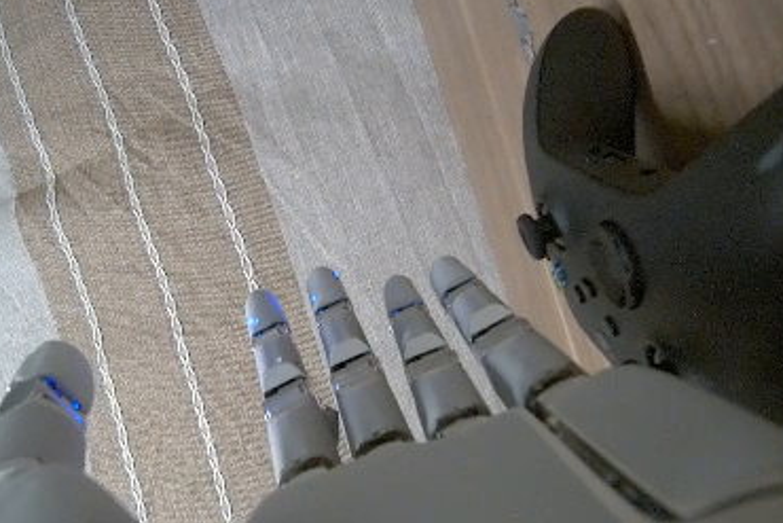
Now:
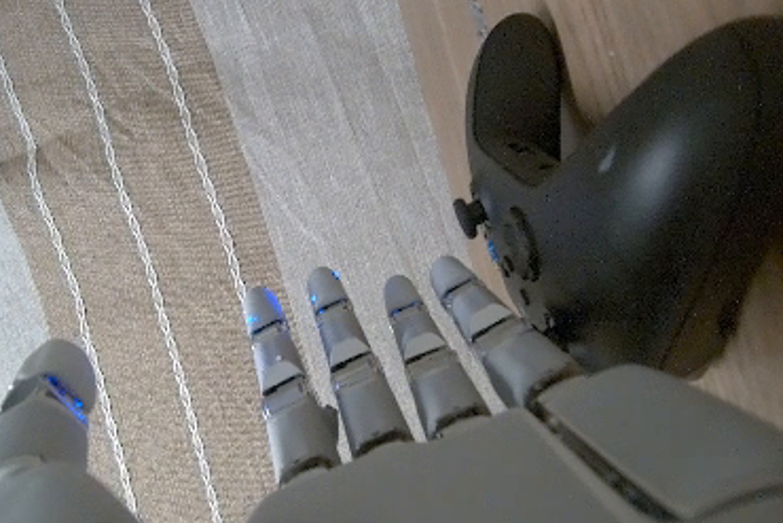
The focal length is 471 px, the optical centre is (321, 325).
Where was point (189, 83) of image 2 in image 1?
[208, 109]
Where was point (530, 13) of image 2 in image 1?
[596, 7]
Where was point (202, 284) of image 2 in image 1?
[220, 311]
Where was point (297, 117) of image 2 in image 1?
[318, 140]
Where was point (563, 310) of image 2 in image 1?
[673, 341]
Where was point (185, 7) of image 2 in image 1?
[203, 34]
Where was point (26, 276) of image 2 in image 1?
[43, 307]
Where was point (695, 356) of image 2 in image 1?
out of view
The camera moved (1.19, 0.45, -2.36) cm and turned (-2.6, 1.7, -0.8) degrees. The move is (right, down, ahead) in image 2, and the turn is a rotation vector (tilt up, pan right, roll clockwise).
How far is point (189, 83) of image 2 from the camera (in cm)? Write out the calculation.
Same point in image 1: (208, 109)
Lens distortion: small, but non-square pixels can throw off triangulation
Depth by eye ≈ 58.7 cm
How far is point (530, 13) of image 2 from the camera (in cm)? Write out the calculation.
Same point in image 1: (596, 7)
Lens distortion: small, but non-square pixels can throw off triangulation
Depth by eye ≈ 20.5 cm
